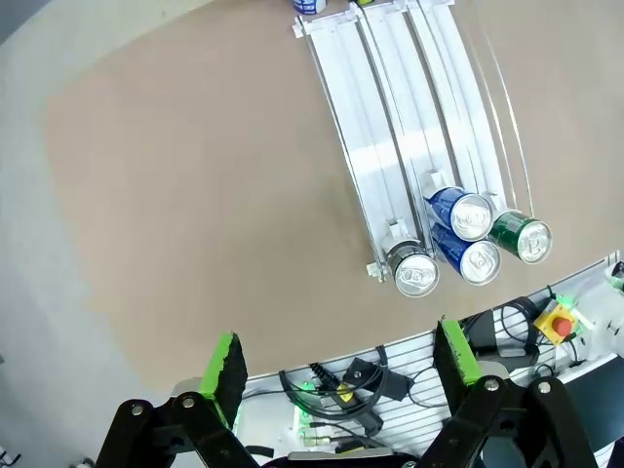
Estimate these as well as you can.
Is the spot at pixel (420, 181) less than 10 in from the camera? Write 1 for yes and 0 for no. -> 0
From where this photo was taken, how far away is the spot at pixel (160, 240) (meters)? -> 0.523 m
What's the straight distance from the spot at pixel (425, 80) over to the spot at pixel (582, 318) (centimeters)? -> 62.9 cm
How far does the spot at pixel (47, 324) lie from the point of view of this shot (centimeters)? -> 101.0 cm
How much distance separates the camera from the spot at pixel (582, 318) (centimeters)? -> 61.6 cm
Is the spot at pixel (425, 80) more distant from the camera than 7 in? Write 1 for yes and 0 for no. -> 1
